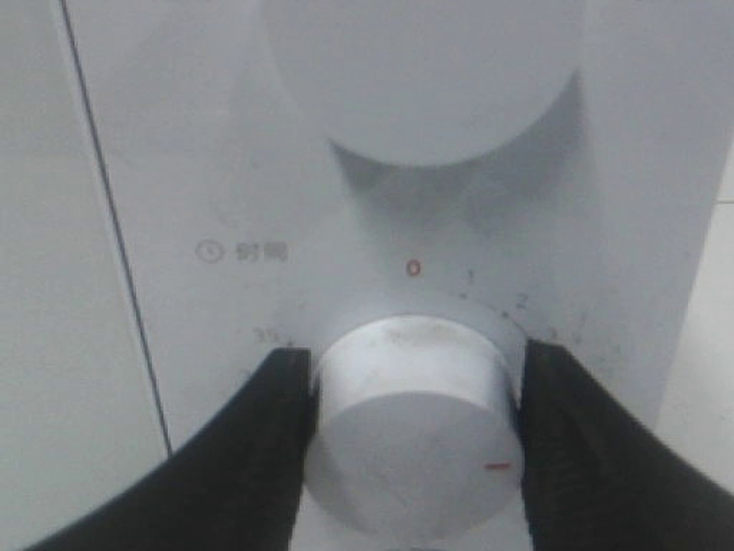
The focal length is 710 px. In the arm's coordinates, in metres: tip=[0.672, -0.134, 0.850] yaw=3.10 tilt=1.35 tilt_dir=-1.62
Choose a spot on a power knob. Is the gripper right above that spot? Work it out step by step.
Power knob: at (422, 26)
Spot straight below the gripper: (414, 399)
Error right in the picture ≈ -0.002 m
Error up in the picture ≈ -0.006 m, ignoring height (the point only appears above the landing spot because of the viewpoint)
Picture right, in the arm's axes = (cos(yaw), sin(yaw)) = (cos(3.10), sin(3.10)) = (-0.999, 0.042)
Picture up, in the arm's axes = (-sin(yaw), cos(yaw)) = (-0.042, -0.999)
Move = error right × picture right + error up × picture up = -0.002 × (-0.999, 0.042) + (-0.006) × (-0.042, -0.999) = (0.002, 0.006) m
New position = tip + move = (0.672, -0.134) + (0.002, 0.006) = (0.674, -0.128) m
Distance to move = √(0.002² + 0.006²) = 0.006 m
Lined up (within 0.02 m)? 0.006 < 0.02, so yes
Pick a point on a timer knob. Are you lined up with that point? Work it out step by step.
Timer knob: at (413, 428)
Spot straight below the gripper: (414, 399)
Error right in the picture ≈ -0.001 m
Error up in the picture ≈ -0.009 m
Picture right, in the arm's axes = (cos(yaw), sin(yaw)) = (cos(3.10), sin(3.10)) = (-0.999, 0.042)
Picture up, in the arm's axes = (-sin(yaw), cos(yaw)) = (-0.042, -0.999)
Move = error right × picture right + error up × picture up = -0.001 × (-0.999, 0.042) + (-0.009) × (-0.042, -0.999) = (0.001, 0.009) m
New position = tip + move = (0.672, -0.134) + (0.001, 0.009) = (0.673, -0.125) m
Distance to move = √(0.001² + 0.009²) = 0.009 m
Lined up (within 0.02 m)? 0.009 < 0.02, so yes
